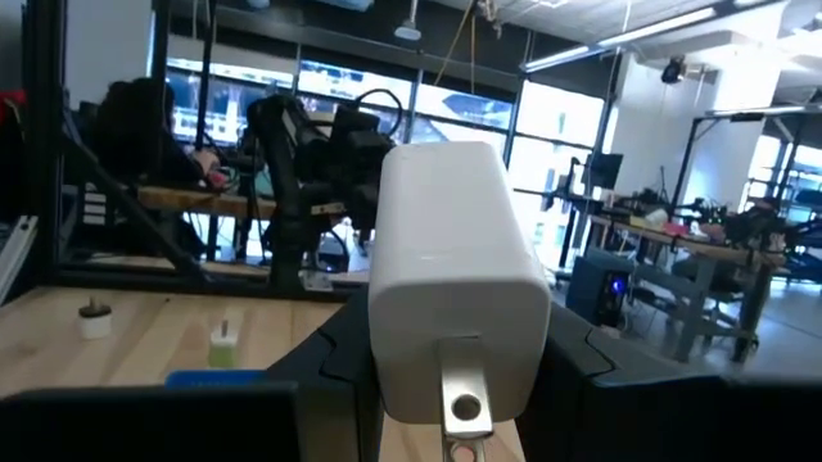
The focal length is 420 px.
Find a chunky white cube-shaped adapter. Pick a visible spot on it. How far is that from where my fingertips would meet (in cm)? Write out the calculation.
Where the fingertips would meet: pixel (449, 298), depth ≈ 10.9 cm
Chunky white cube-shaped adapter: pixel (448, 295), depth ≈ 6.4 cm
Forward = object depth - fingertip depth = 6.4 - 10.9 = -4.5 cm
Right of the fingertips ≈ -0.4 cm
Down from the fingertips ≈ -0.8 cm
Distance = √(forward² + right² + down²) = √((-4.5)² + (-0.4)² + (-0.8)²) = 4.6 cm
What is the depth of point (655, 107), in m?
4.06
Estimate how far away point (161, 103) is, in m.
1.65
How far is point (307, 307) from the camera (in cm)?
71.7
